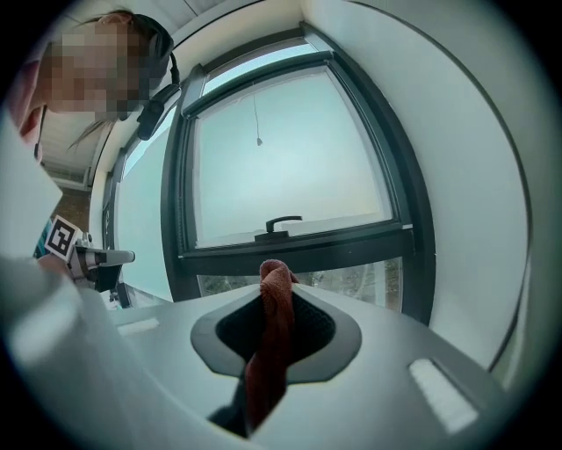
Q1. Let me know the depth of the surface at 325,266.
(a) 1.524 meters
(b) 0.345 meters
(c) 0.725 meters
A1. (b)

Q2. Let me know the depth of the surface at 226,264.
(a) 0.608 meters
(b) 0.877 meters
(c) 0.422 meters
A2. (c)

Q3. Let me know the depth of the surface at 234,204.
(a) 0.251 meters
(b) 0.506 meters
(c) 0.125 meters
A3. (b)

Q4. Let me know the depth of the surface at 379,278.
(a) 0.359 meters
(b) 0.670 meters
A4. (a)

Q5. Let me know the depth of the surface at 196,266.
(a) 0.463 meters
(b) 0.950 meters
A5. (a)

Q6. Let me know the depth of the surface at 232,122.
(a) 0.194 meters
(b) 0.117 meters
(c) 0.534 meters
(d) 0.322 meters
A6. (c)

